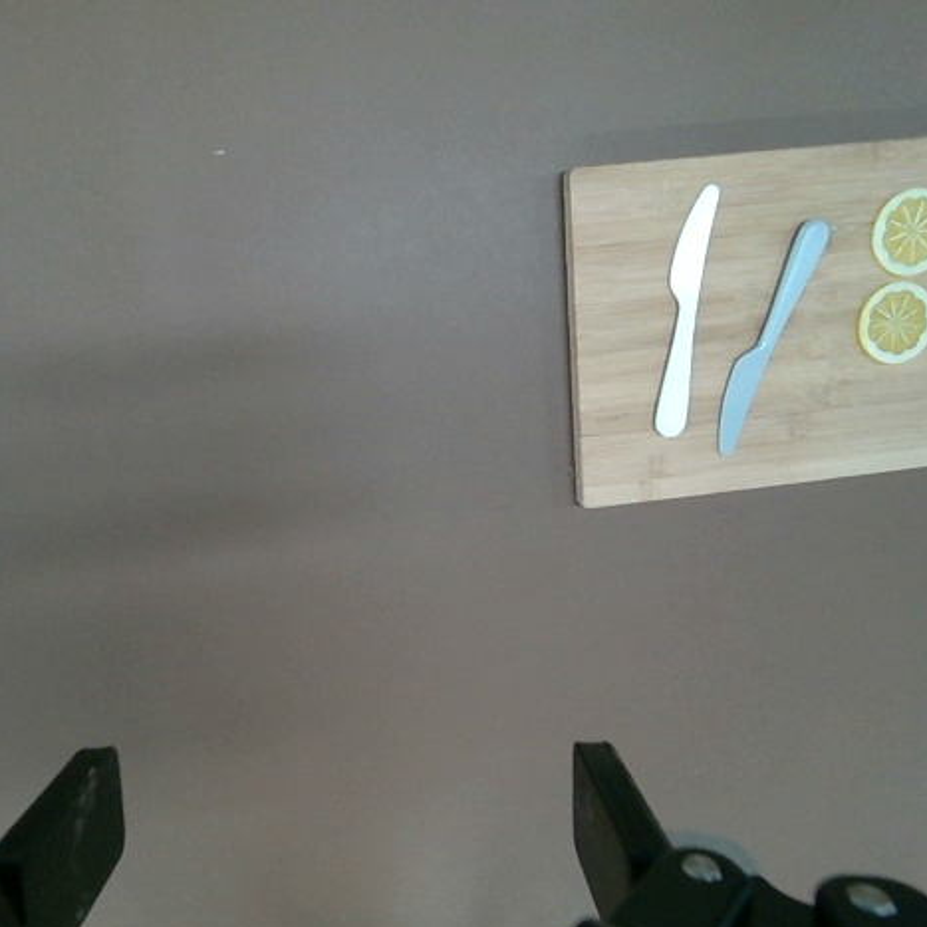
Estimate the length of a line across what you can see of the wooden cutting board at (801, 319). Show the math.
Real size ~ 23.8 cm
Endpoints: (786, 149), (816, 479)
Apparent size = sqrt((816 - 786)**2 + (479 - 149)**2) = 331 px
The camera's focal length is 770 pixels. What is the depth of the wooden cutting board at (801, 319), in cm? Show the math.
Distance from the camera = focal length * real size / apparent size = 770 * 23.8 / 331 = 55.4 cm
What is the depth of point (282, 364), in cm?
53.6
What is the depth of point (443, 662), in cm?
60.2
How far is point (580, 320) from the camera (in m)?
0.53
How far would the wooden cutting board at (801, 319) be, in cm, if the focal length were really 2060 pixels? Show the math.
Distance from the camera = focal length * real size / apparent size = 2060 * 23.8 / 331 = 148.1 cm
